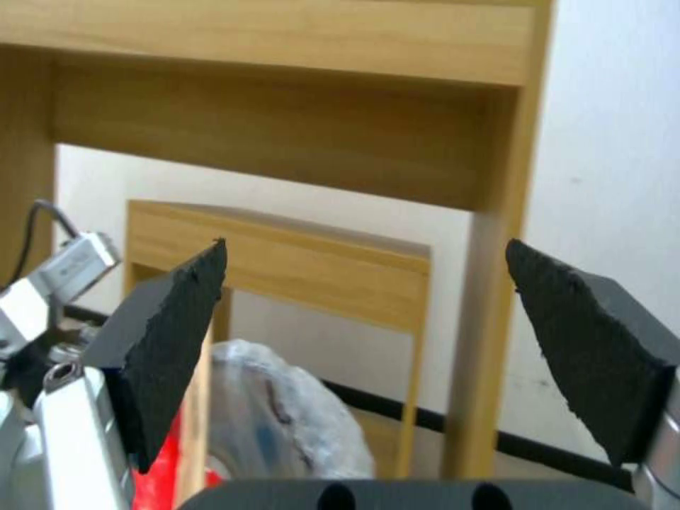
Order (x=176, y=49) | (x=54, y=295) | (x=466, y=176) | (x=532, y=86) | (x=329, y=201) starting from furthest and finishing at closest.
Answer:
(x=329, y=201) > (x=466, y=176) > (x=176, y=49) > (x=532, y=86) > (x=54, y=295)

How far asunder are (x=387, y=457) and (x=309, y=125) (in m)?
0.643

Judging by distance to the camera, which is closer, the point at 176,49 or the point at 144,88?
the point at 176,49

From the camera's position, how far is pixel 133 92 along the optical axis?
102.6 centimetres

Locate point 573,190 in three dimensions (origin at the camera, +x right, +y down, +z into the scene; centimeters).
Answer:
(70.6, -14.1, 104.7)

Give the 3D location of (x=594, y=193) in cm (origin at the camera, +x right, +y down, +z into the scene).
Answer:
(76.1, -13.1, 103.4)

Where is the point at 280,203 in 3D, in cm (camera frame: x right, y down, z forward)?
(-22.2, -12.8, 121.3)

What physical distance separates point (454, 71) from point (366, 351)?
88.0 centimetres

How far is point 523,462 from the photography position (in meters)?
1.092

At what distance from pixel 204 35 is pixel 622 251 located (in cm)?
119.2

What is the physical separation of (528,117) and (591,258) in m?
0.799

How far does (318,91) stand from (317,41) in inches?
15.65

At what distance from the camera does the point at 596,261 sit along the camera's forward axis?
40.99 inches

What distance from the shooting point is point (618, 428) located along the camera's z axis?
0.266ft

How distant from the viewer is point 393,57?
0.490m

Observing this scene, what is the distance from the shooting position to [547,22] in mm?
435

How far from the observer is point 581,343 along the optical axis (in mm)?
93

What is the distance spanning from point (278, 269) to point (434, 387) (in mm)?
786

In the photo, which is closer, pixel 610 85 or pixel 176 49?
pixel 176 49

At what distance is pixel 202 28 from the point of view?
0.560 metres

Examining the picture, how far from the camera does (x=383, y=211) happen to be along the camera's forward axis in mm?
1150

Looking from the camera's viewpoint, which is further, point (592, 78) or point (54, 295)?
point (592, 78)

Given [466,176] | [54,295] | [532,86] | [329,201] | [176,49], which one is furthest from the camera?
[329,201]
